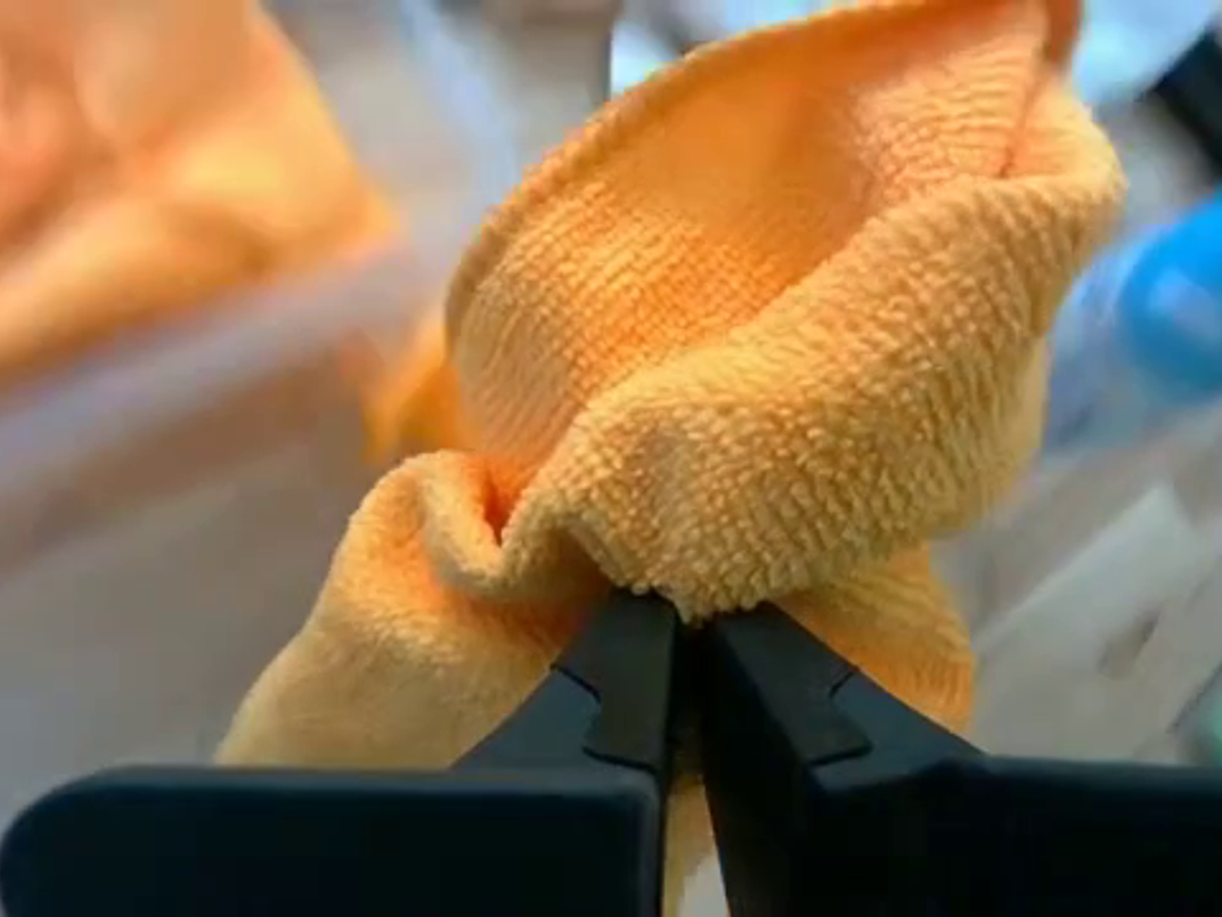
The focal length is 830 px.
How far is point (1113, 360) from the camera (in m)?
0.265
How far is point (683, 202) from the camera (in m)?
0.117
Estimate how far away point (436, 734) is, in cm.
11.1
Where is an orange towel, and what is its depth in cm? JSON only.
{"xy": [668, 574], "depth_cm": 9.3}
